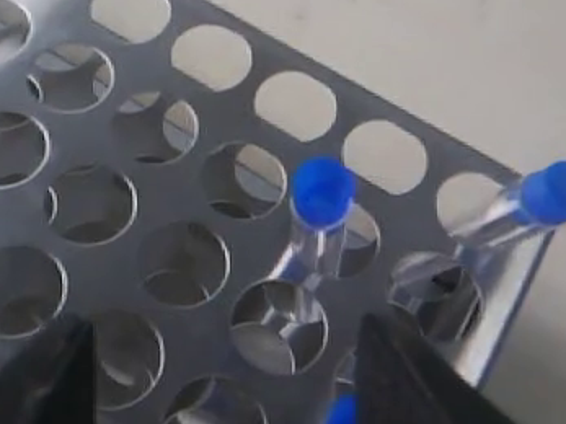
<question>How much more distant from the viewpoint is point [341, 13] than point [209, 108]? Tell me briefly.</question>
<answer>130 millimetres farther.</answer>
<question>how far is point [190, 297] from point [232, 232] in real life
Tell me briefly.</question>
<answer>About 18 millimetres.</answer>
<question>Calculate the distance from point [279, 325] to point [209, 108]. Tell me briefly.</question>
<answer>Looks like 60 millimetres.</answer>
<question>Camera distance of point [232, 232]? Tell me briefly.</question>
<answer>It's 192 millimetres away.</answer>
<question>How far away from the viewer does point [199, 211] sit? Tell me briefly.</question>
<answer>I'd estimate 193 millimetres.</answer>
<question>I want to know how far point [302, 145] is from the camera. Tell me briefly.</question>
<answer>Close to 206 millimetres.</answer>
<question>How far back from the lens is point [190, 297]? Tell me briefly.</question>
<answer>That's 187 millimetres.</answer>
